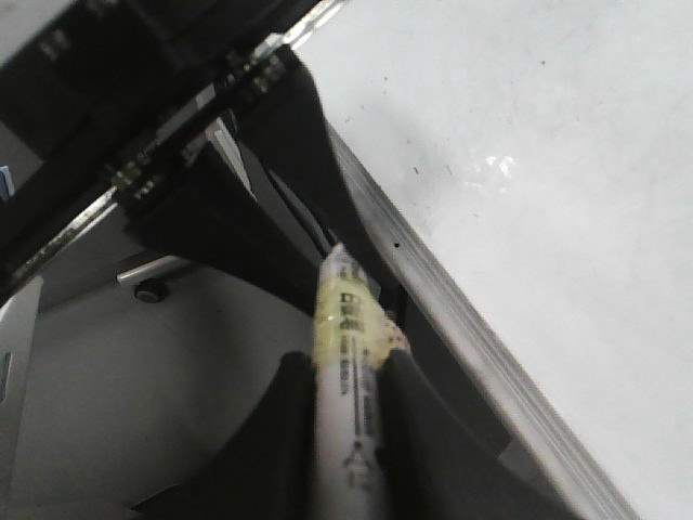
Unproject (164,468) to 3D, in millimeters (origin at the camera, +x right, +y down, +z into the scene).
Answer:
(-395, 466, 1131)

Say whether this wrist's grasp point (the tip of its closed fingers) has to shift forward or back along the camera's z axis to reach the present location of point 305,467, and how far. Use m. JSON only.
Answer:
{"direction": "back", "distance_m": 0.038}

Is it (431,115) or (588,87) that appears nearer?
(588,87)

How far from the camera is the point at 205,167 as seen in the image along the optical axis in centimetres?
14.3

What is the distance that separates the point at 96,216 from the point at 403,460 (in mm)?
128

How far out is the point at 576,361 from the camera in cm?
21.3

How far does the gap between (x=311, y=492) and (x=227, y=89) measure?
103 millimetres

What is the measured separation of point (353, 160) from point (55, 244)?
0.18 m

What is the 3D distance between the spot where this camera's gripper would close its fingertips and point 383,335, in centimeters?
1.4

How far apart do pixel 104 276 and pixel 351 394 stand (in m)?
1.42

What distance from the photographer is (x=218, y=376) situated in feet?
4.09

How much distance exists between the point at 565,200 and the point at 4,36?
7.87 inches

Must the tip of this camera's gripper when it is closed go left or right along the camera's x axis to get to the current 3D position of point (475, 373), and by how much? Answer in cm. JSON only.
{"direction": "right", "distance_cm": 5.4}

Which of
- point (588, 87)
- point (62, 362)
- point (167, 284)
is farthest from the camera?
point (167, 284)

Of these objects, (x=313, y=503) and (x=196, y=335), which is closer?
(x=313, y=503)

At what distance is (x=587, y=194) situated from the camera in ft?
0.71

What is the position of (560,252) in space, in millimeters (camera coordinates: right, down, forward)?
(87, 2, 222)

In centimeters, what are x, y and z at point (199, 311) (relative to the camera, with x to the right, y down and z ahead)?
(-38.1, 15.9, 134.1)

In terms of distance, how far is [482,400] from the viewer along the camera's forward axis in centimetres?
23.4

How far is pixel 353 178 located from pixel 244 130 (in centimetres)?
16.8

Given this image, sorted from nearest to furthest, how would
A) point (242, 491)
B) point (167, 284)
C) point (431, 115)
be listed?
point (242, 491), point (431, 115), point (167, 284)

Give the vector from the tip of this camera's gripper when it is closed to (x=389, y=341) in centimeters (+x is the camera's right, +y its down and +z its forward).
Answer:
(0.8, -1.1, 0.2)

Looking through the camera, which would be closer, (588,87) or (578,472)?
(578,472)

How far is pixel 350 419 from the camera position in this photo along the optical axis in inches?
3.58

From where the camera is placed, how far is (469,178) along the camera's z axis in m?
0.26

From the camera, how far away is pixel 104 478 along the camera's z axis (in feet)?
3.68

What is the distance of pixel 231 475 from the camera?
0.07 metres
